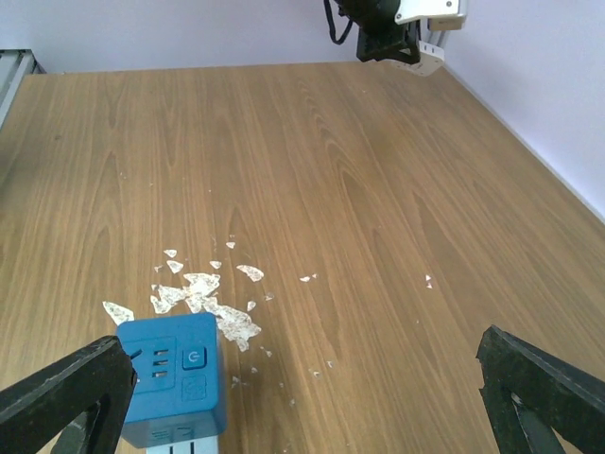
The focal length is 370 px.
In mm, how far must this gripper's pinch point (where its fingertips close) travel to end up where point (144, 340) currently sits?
157

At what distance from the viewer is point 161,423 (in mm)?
199

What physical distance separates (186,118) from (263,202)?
193mm

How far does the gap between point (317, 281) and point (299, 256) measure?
33 millimetres

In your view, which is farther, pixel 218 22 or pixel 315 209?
pixel 218 22

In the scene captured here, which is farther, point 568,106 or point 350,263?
point 568,106

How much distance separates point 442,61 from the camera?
52.0 cm

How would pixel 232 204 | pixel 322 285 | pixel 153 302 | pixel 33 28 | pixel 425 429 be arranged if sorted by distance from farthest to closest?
pixel 33 28 → pixel 232 204 → pixel 322 285 → pixel 153 302 → pixel 425 429

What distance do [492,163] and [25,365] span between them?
559mm

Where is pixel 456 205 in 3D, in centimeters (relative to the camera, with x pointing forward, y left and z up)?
(44.3, -18.3, 2.7)

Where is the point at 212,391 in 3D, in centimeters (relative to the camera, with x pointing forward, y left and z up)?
(20.2, 5.0, -8.9)

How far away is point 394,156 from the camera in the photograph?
49.5 cm

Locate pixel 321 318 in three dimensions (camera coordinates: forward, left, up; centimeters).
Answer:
(33.1, -1.6, -8.0)

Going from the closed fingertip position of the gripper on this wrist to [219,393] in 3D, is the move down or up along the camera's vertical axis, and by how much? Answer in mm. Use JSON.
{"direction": "down", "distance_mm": 59}

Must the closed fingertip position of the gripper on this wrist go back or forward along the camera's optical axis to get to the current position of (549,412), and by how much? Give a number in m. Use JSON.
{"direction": "back", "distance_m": 0.028}

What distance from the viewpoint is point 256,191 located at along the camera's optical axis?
428 mm

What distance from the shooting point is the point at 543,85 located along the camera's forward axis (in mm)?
533

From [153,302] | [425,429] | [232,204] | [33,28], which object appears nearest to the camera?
[425,429]

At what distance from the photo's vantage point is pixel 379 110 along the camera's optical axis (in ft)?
1.870

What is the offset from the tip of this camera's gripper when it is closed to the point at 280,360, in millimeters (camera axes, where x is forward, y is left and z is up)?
(207, 20, -76)

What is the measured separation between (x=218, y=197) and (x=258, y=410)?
230 millimetres

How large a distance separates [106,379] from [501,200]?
0.480 metres

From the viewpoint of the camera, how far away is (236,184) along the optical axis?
0.432 m

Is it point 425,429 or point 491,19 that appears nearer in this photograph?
point 425,429

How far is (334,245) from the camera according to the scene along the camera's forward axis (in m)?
0.387

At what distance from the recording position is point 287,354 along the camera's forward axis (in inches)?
12.09

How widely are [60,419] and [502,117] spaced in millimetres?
703
